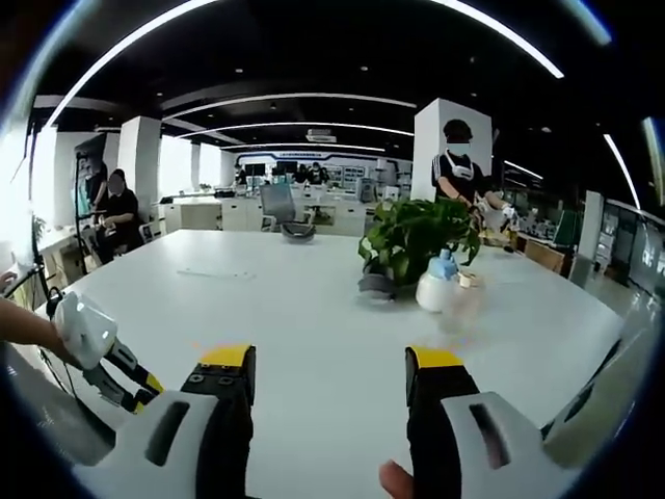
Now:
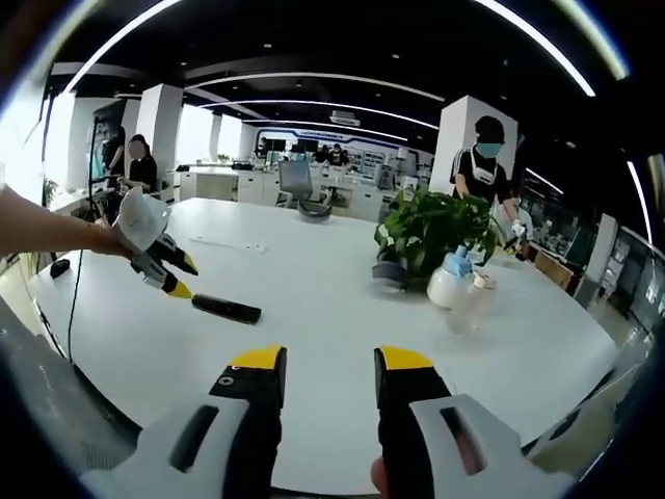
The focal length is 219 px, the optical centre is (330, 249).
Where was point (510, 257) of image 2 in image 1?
[499, 250]
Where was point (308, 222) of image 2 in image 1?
[292, 245]
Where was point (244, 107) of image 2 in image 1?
[222, 134]
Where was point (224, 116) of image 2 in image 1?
[203, 145]
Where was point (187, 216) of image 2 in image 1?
[173, 249]
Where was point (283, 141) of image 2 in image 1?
[262, 165]
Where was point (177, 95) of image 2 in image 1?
[155, 126]
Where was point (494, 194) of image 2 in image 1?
[474, 192]
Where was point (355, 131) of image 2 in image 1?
[333, 147]
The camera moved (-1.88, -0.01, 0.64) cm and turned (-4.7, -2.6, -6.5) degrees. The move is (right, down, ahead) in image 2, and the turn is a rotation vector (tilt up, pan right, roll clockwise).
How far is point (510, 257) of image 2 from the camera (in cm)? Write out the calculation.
Same point in image 1: (499, 250)
Lens distortion: too large to triangulate
Depth by eye ≈ 108.5 cm
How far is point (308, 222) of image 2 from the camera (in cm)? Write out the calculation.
Same point in image 1: (292, 245)
Lens distortion: small
Corrected for the turn = (292, 245) rotated by (4.7, 2.6, 6.5) degrees = (304, 223)
Shift in x = 304 − 308 = -4 px, too small to triangulate
Depth by eye ≈ 102.3 cm
